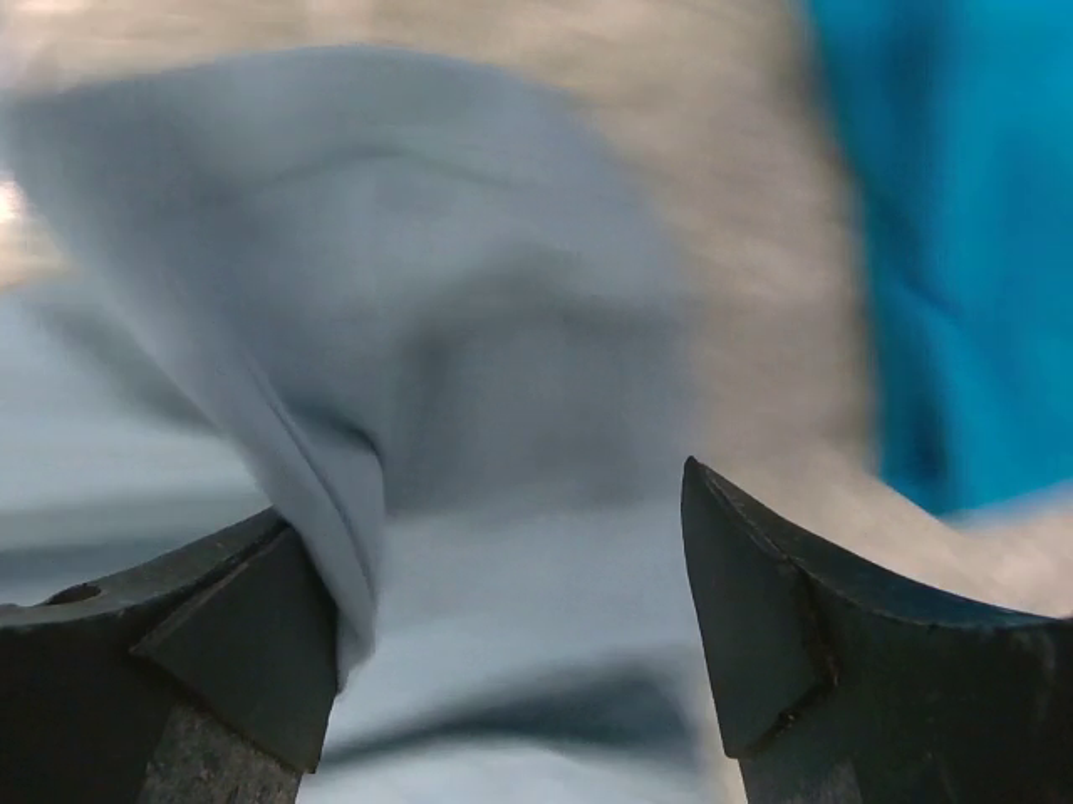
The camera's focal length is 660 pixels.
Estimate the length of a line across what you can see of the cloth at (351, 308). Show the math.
Real span ≈ 17.8 cm
Opposite edges: (351, 47), (351, 767)
Span in pixels = 767 - 47 = 720 px
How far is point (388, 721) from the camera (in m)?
0.177
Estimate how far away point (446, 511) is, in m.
0.165
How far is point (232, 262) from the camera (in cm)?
13.7
